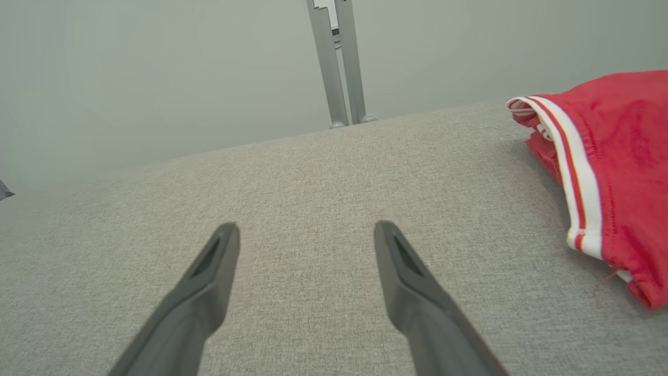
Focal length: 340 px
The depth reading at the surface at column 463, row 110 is 16.7 inches.
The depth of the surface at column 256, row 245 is 10.4 inches.
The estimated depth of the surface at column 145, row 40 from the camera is 26.0 inches.
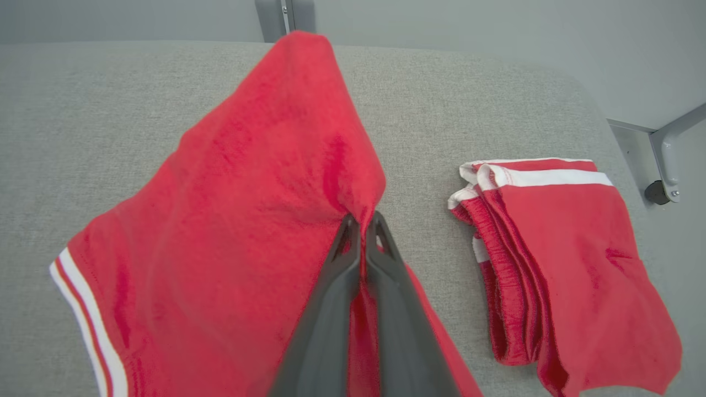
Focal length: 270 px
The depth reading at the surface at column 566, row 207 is 7.5 inches.
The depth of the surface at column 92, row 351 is 6.2 inches.
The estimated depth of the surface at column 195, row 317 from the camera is 5.6 inches.
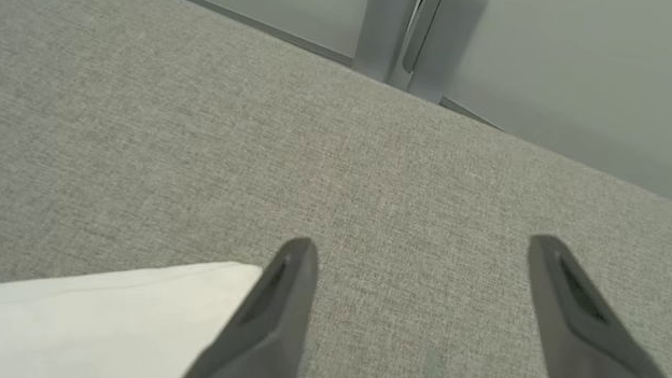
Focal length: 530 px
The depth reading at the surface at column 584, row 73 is 19.4 inches.
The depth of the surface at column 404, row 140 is 9.6 inches.
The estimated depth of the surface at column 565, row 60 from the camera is 19.3 inches.
